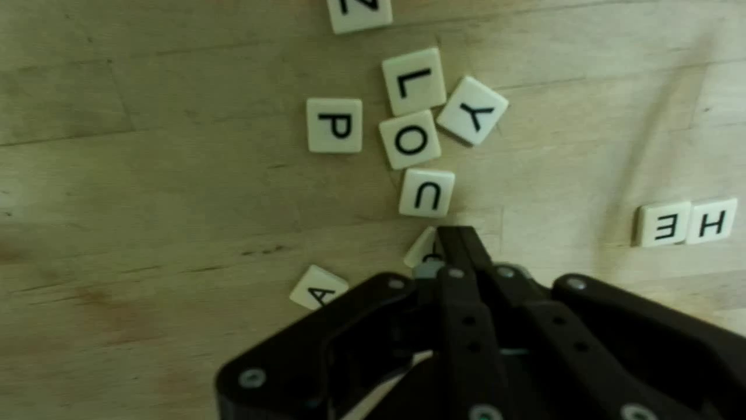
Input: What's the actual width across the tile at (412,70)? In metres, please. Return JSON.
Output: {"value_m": 0.019}
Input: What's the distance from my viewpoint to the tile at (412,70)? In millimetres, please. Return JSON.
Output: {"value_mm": 138}
